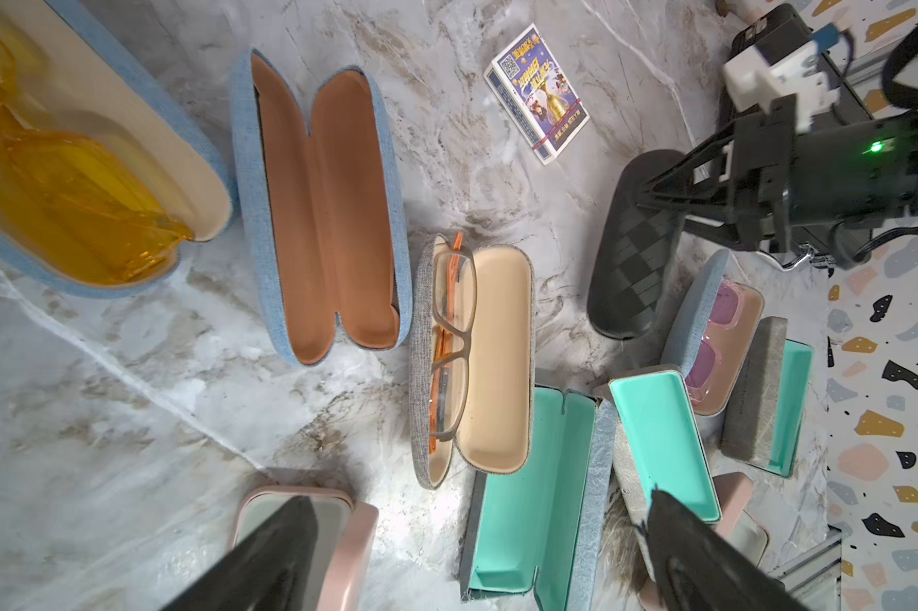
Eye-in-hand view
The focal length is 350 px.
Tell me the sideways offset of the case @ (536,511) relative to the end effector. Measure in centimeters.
4.7 centimeters to the right
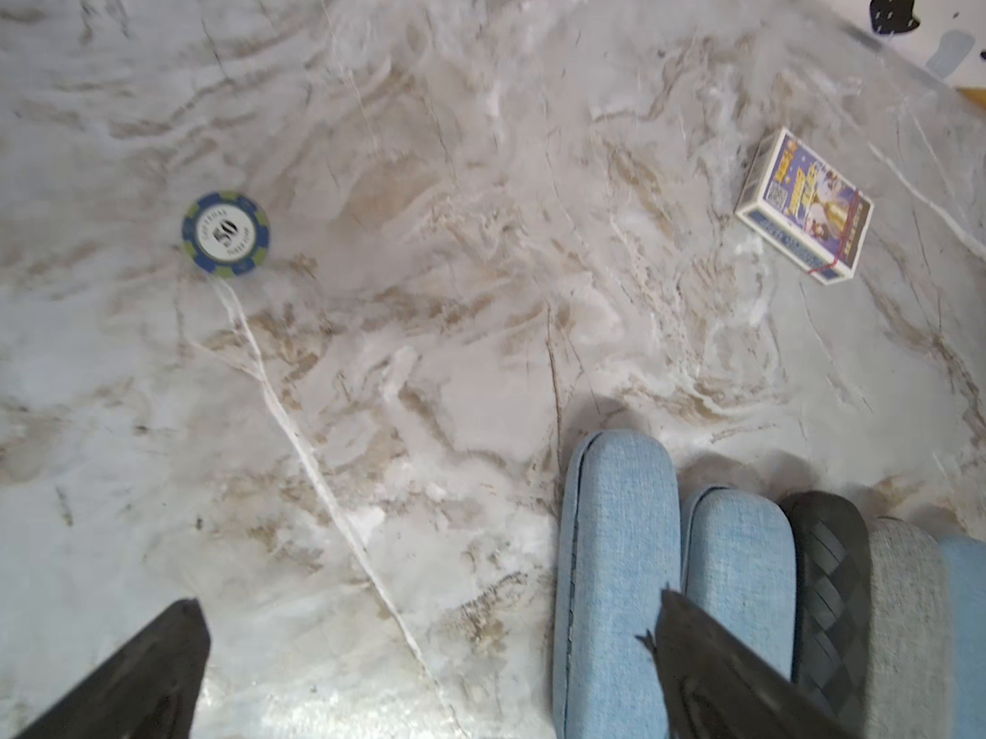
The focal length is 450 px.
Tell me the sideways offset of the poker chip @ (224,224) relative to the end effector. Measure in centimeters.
10.0 centimeters to the left
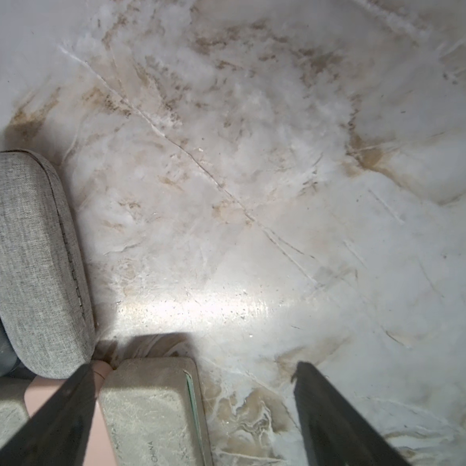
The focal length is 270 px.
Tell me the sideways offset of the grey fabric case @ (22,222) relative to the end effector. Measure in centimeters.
11.1 centimeters to the left
